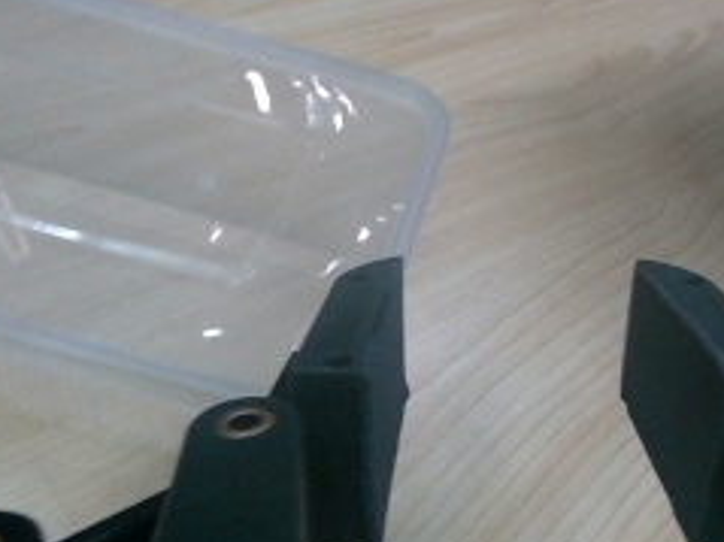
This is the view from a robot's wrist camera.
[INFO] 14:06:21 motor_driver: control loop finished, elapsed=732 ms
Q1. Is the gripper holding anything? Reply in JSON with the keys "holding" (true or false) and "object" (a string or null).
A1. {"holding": false, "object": null}

Q2. Under 20 centimeters from the camera, the point at x=407, y=59? Answer yes or no.
A2. No

Q3. Compute the depth of the point at x=334, y=434 in camera coordinates. Use cm.
A3. 7.7 centimeters

Q4. How far is the wooden table near x=604, y=113 from where the picture was taken? Use cm.
A4. 31.4 centimeters

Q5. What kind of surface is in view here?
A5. It is a light surface with a wood-grain pattern.

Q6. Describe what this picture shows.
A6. Two dark gripper fingers are held open over a pale wood-grain surface, with a clear plastic container on the left.

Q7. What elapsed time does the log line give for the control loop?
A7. The log gives an elapsed time of 732 ms.

